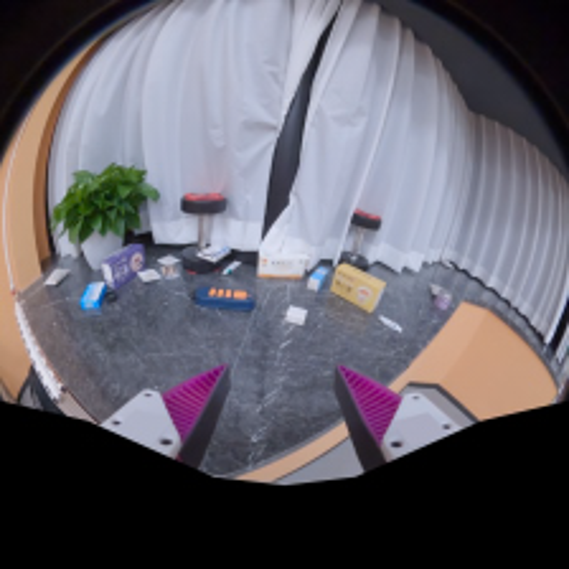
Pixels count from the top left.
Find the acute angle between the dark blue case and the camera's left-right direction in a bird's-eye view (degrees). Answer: 1 degree
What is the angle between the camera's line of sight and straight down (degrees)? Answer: 60 degrees
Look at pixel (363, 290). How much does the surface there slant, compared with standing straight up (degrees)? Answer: 1 degree
